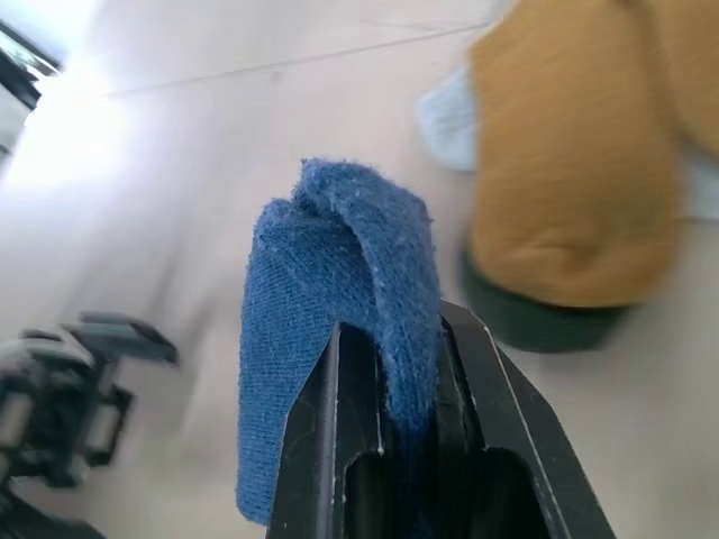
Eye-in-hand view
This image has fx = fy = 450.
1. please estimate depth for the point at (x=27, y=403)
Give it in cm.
19.6 cm.
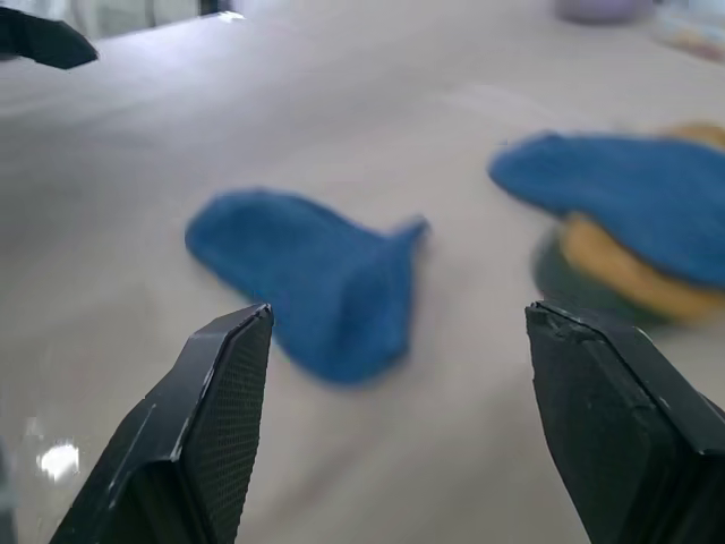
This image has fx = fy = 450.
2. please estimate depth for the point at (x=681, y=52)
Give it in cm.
42.3 cm.
